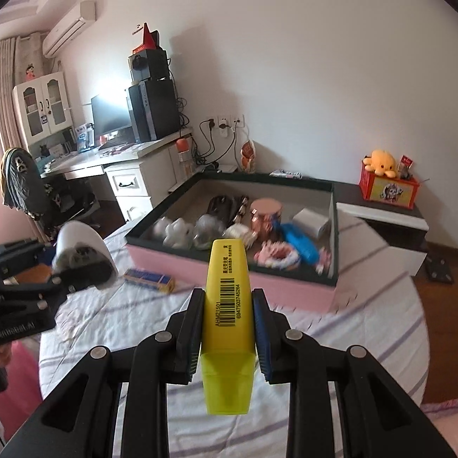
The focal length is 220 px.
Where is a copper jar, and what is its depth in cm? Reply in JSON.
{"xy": [265, 215], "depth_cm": 29.8}
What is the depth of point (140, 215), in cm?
121.0
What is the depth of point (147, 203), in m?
1.130
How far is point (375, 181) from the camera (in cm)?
89.5
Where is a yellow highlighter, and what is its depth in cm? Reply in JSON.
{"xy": [229, 316], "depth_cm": 10.0}
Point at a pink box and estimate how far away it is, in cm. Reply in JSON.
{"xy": [177, 266], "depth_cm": 27.0}
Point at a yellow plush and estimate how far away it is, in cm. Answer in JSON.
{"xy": [382, 162], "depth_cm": 83.5}
